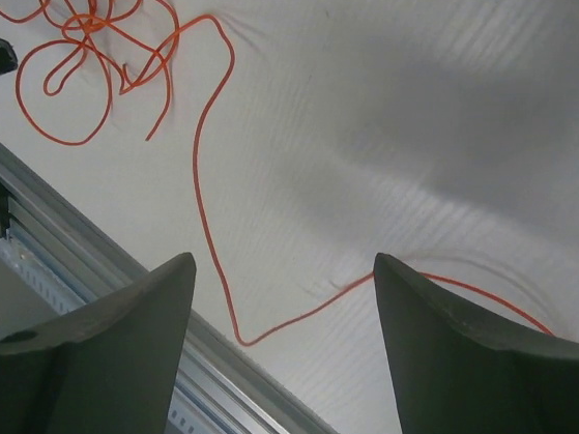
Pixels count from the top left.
Which of the spot at pixel (x=181, y=38) or the spot at pixel (x=359, y=396) is the shorter distance from the camera?
A) the spot at pixel (x=181, y=38)
B) the spot at pixel (x=359, y=396)
A
Figure out the depth difference between the spot at pixel (x=247, y=233) and the closer spot at pixel (x=449, y=129)
A) 12.5 cm
B) 19.7 cm
C) 7.9 cm
C
Tell me the distance between the camera and the spot at pixel (x=134, y=139).
A) 51.4 cm
B) 25.9 cm
B
Is the spot at pixel (x=170, y=283) nearer than 8 cm to the camera or not?
A) Yes
B) No
B
Range to the spot at pixel (x=276, y=283)?
A) 12.0 cm
B) 102.0 cm
C) 50.0 cm
D) 24.5 cm
D
